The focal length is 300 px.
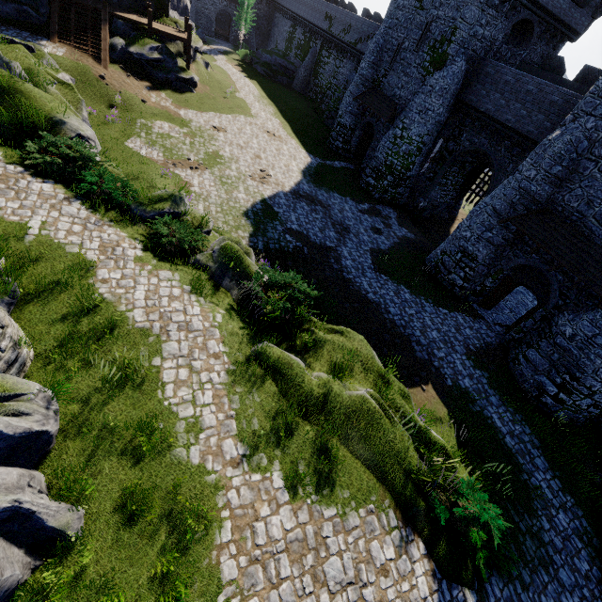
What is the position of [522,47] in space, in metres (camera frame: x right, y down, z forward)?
(16.27, -18.62, 22.11)

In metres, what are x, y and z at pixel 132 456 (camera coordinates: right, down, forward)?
(-3.44, 3.17, 6.13)

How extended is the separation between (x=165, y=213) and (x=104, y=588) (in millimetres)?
10495

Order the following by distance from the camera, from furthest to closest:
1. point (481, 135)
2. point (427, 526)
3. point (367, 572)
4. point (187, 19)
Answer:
point (187, 19), point (481, 135), point (427, 526), point (367, 572)

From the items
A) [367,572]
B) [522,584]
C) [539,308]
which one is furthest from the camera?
[539,308]

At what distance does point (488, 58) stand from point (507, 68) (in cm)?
193

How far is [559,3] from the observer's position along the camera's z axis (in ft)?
65.0

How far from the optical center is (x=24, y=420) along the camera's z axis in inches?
196

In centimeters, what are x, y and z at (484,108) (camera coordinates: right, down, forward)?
(1289, -1348, 2109)

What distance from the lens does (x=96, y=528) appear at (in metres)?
5.24

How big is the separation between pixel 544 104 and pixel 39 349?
87.1ft

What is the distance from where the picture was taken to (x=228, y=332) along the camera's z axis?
357 inches

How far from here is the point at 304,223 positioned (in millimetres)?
18969

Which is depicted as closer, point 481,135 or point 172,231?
point 172,231

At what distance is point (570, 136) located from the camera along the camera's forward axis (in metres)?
14.4

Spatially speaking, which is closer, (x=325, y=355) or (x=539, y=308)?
(x=325, y=355)

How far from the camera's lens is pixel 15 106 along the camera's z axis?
11.3 meters

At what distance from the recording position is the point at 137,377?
723cm

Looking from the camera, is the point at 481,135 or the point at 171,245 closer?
the point at 171,245

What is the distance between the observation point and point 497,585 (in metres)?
7.77

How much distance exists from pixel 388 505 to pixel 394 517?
0.87ft

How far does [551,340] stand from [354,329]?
983 cm

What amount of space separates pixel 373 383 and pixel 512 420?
9.02 meters
